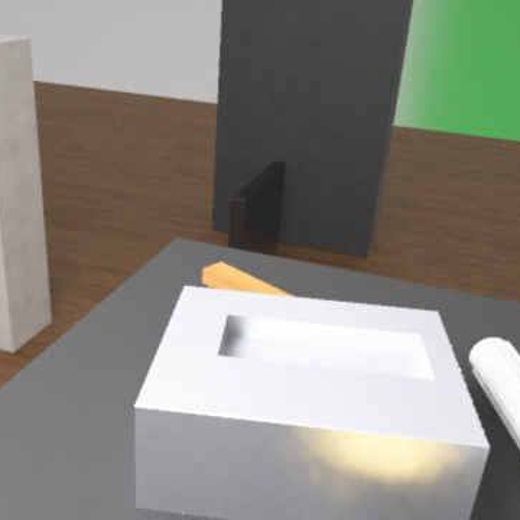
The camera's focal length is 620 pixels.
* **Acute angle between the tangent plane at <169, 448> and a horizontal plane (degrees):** 90°
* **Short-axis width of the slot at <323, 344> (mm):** 26 mm
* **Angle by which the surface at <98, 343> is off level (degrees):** 0°
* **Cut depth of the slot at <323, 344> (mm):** 8 mm
